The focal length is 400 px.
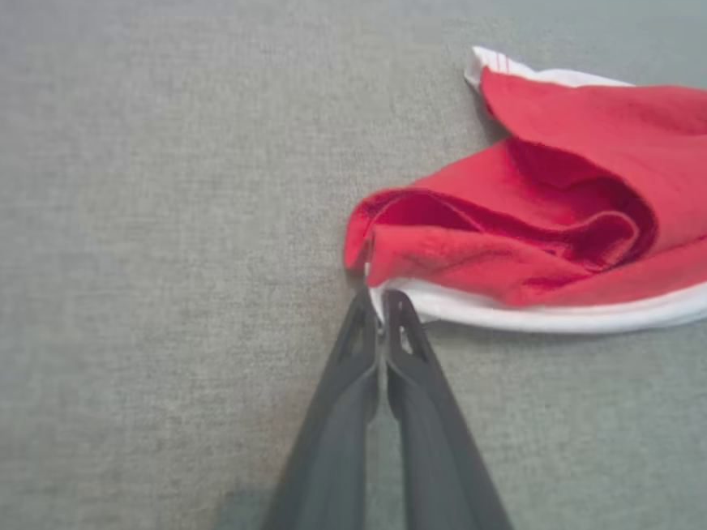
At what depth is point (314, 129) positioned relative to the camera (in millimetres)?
150

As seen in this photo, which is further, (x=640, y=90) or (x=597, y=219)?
(x=640, y=90)

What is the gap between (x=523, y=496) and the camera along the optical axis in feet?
0.344

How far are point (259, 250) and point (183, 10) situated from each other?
0.411ft

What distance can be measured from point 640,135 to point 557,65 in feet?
0.314

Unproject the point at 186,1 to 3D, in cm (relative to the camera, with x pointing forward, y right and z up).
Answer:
(18.0, -7.3, 11.6)

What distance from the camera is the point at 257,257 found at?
12.2cm

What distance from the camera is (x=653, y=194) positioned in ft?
0.354

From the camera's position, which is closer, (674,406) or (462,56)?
(674,406)

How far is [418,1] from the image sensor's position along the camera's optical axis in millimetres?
222

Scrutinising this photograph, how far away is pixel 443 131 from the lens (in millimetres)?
162

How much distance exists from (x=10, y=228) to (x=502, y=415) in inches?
5.85

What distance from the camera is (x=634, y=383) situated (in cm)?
12.4

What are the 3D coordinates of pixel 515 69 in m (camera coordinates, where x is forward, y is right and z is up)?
(0.174, 0.073, 0.088)

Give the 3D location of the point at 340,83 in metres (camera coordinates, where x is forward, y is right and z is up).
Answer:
(0.166, -0.005, 0.075)

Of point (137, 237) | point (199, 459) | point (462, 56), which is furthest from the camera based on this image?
point (462, 56)

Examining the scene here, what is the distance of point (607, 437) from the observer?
115 millimetres

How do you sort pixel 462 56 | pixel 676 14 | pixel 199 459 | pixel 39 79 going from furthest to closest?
pixel 676 14 > pixel 462 56 > pixel 39 79 > pixel 199 459

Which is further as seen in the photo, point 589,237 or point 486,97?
point 486,97

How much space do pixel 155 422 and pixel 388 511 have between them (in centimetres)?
6.2

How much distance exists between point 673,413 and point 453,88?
15.6 cm

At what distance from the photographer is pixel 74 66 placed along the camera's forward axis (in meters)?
0.148

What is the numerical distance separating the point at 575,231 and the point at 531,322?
0.030 metres
